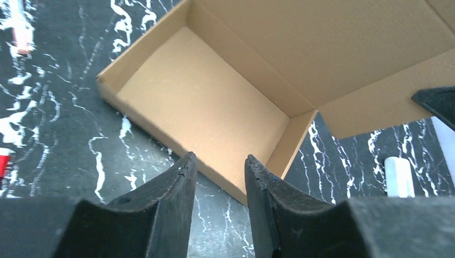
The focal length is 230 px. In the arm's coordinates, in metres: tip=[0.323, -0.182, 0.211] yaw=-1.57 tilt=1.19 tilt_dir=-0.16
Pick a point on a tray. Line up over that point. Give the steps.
Tray: pixel (214, 102)
Spot straight below the gripper: (170, 179)
Error right in the image ≈ 0.061 m
Error up in the image ≈ 0.121 m
Image right, in the arm's axes = (cos(yaw), sin(yaw)) = (cos(-1.57), sin(-1.57)) = (0.001, -1.000)
Image up, in the arm's axes = (-sin(yaw), cos(yaw)) = (1.000, 0.001)
Move = error right * image right + error up * image up = 0.061 * (0.001, -1.000) + 0.121 * (1.000, 0.001) = (0.121, -0.061) m
Target = tip + move = (0.323, -0.182) + (0.121, -0.061) = (0.444, -0.243) m
Length of the move = sqrt(0.121^2 + (-0.061)^2) = 0.136 m
Lined up already (within 0.02 m)? 0.136 >= 0.02, so no
